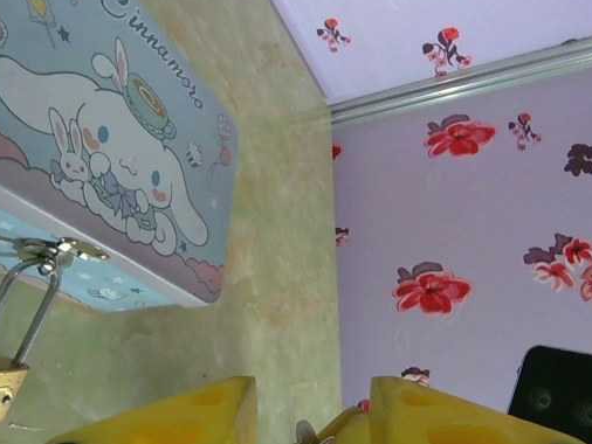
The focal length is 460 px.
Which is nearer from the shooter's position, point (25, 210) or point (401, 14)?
point (25, 210)

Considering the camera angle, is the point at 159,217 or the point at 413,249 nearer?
the point at 159,217

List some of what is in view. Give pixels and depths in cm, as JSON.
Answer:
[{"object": "pale blue cartoon tin", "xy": [85, 123], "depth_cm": 18.7}]

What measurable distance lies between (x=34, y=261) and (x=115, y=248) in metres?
0.034

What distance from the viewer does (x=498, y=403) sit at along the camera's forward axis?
0.630 meters

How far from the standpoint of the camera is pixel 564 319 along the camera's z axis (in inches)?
25.05

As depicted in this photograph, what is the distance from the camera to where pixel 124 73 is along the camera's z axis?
0.214 m

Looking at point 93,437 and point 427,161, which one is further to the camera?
point 427,161

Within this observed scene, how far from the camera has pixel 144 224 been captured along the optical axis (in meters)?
0.210

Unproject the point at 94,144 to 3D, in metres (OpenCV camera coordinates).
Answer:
(-0.082, -0.032, 0.190)

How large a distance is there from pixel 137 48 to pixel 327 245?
0.507m

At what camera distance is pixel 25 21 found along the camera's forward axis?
0.551ft

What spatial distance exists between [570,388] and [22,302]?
0.798ft

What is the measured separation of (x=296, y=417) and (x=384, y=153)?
0.514 meters

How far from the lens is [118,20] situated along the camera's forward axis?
215mm

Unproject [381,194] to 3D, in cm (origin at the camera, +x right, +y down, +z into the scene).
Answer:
(15.4, -4.9, 81.8)

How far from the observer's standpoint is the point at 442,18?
70.1cm

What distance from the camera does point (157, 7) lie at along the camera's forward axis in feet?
1.250
